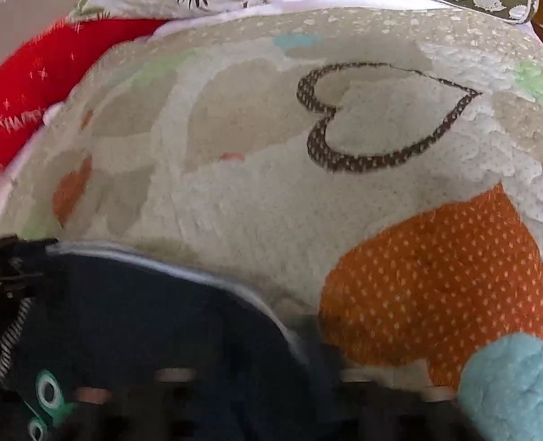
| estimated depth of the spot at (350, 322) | 4.2in |
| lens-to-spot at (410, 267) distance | 4.2in |
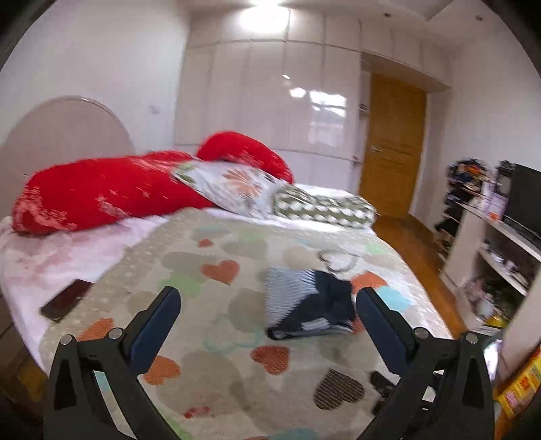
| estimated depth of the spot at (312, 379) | 9.3in |
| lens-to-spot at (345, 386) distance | 8.6in |
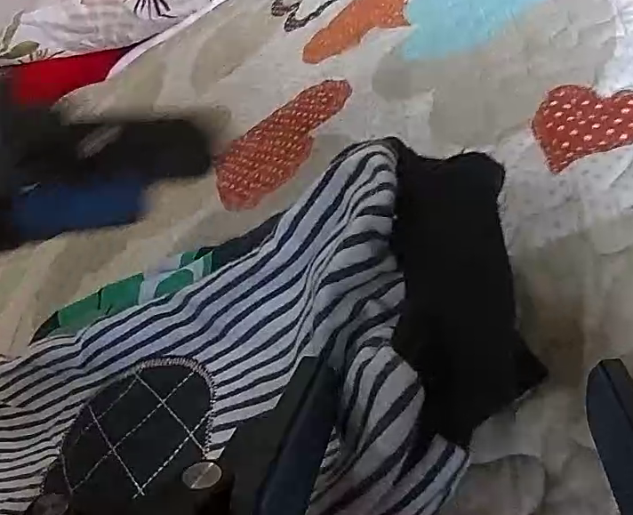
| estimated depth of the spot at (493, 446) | 4.8in |
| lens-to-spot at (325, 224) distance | 5.7in |
